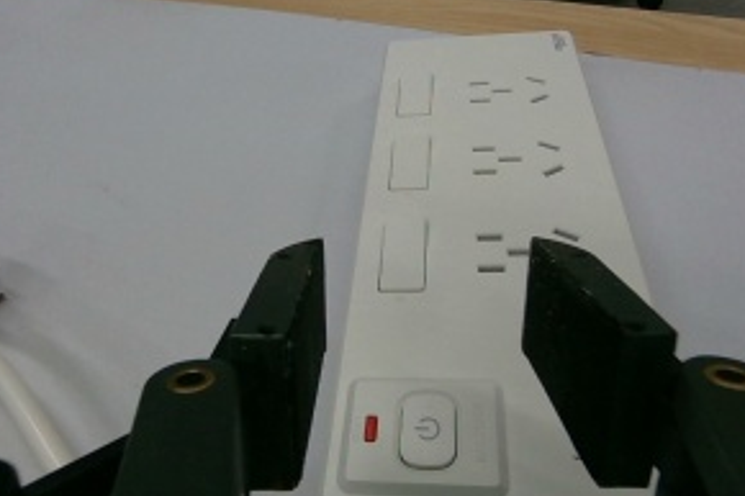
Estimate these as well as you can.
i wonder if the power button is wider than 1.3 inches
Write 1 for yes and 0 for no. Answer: 0
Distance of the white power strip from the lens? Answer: 7.9 inches
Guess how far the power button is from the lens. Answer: 5.2 inches
